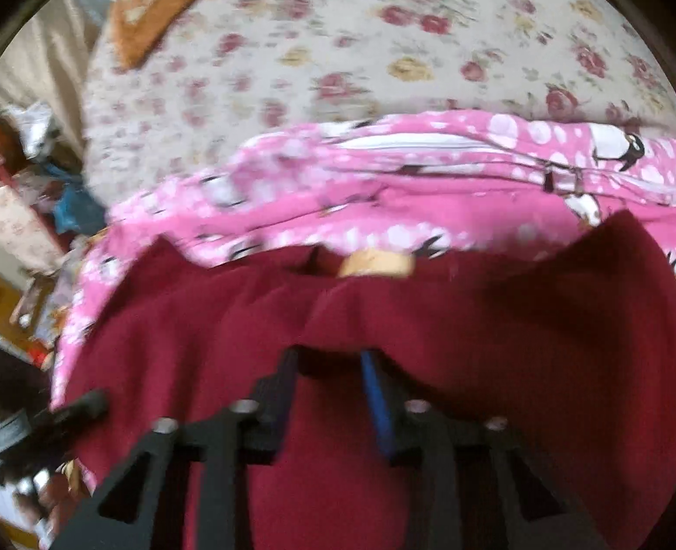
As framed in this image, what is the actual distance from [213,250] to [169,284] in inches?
4.60

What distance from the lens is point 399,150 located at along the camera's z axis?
145 millimetres

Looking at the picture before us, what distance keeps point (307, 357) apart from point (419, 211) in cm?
11.5

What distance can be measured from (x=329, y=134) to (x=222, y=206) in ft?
0.41

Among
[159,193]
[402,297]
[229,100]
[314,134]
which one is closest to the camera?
[402,297]

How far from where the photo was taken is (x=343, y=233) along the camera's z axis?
191 mm

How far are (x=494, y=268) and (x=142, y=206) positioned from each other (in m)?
0.47

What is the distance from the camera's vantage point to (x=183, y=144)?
0.895 ft

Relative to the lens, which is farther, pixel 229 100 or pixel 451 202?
pixel 229 100

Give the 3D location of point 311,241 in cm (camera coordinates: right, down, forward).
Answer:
(-2.0, -2.6, 20.6)

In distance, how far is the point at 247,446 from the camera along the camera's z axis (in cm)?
6.4

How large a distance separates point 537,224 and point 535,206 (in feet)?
0.04

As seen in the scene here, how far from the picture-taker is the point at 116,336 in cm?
13.1

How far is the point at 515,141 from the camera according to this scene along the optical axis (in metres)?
0.11

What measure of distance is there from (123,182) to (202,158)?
33.1cm

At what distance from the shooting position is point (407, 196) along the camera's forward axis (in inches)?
7.02

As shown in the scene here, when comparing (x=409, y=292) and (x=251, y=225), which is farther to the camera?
(x=251, y=225)

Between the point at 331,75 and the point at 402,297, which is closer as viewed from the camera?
the point at 402,297

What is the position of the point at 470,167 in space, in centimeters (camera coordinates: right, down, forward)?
(7.9, -6.4, 13.6)

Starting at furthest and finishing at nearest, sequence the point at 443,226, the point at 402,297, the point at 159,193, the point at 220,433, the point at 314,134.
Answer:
the point at 159,193
the point at 314,134
the point at 443,226
the point at 402,297
the point at 220,433

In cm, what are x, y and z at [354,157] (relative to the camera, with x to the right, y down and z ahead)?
(1.2, -7.9, 16.8)

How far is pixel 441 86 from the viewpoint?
12.9cm

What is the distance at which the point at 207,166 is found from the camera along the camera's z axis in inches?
10.14
